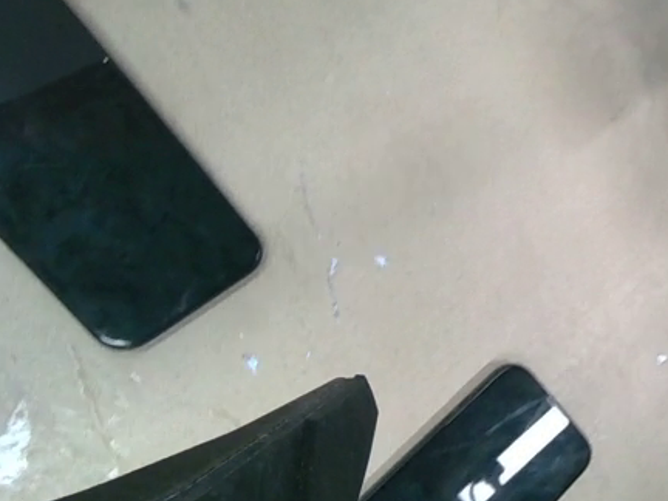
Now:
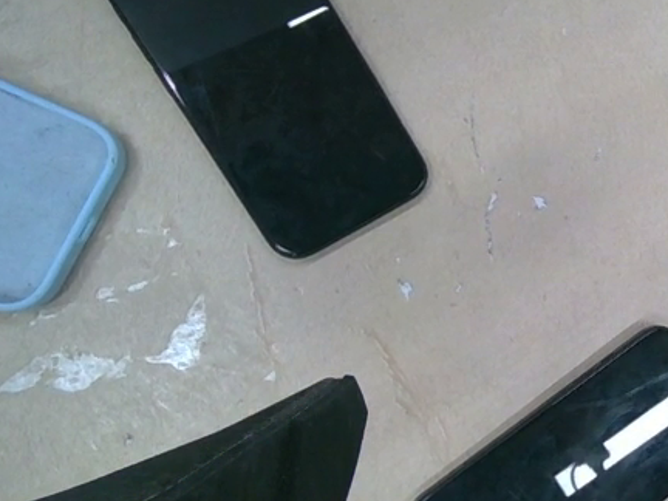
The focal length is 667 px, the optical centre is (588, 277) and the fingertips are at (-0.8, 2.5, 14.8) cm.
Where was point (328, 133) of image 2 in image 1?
[149, 220]
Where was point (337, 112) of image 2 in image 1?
[157, 197]
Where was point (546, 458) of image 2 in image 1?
out of view
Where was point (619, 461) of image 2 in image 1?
[488, 497]
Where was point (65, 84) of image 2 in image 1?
out of view
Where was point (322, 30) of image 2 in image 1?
[128, 115]
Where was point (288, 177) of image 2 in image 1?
[110, 268]
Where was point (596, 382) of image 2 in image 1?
[455, 426]
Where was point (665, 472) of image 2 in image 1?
[532, 499]
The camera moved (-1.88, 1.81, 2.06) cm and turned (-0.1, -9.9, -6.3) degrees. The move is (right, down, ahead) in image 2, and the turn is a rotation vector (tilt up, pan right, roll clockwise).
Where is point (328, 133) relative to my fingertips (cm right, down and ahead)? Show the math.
In image 1: (149, 220)
Lens distortion: small
With the camera's turn undone = (149, 220) rotated by (0.1, 9.9, 6.3) degrees = (306, 186)
Disparity in y = 186 − 133 = 53 px
Pixels from centre = 186 − 277 = -91 px
Depth = (focal length × move down − pixels from centre × move ahead) ÷ disparity = (667 × 1.81 − (-91) × 2.06) ÷ 53 = (1207.27 − (-187.46)) ÷ 53 = 1394.73 ÷ 53 = 26.3 cm
Right of the camera = (x − centre x) × depth ÷ focal length = (328 − 588) × 26.3 ÷ 667 = -10.3 cm
Down from the camera = (y − centre y) × depth ÷ focal length = (133 − 277) × 26.3 ÷ 667 = -5.7 cm
Offset = (right, down, depth) − fingertips = (-10.3, -5.7, 26.3) − (-0.8, 2.5, 14.8) = (-9.5, -8.2, 11.5) cm
Would closing now pinch that exact spot? no
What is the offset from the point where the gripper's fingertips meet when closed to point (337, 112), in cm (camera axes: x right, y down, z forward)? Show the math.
In image 1: (157, 197)
Lens distortion: small
With the camera's turn undone = (157, 197) rotated by (0.1, 9.9, 6.3) degrees = (315, 166)
Disparity in y = 166 − 112 = 54 px
Pixels from centre = 166 − 277 = -111 px
Depth = (focal length × move down − pixels from centre × move ahead) ÷ disparity = (667 × 1.81 − (-111) × 2.06) ÷ 54 = (1207.27 − (-228.66)) ÷ 54 = 1435.93 ÷ 54 = 26.6 cm
Right of the camera = (x − centre x) × depth ÷ focal length = (337 − 588) × 26.6 ÷ 667 = -10.0 cm
Down from the camera = (y − centre y) × depth ÷ focal length = (112 − 277) × 26.6 ÷ 667 = -6.6 cm
Offset = (right, down, depth) − fingertips = (-10.0, -6.6, 26.6) − (-0.8, 2.5, 14.8) = (-9.2, -9.1, 11.8) cm
Would closing now pinch that exact spot? no
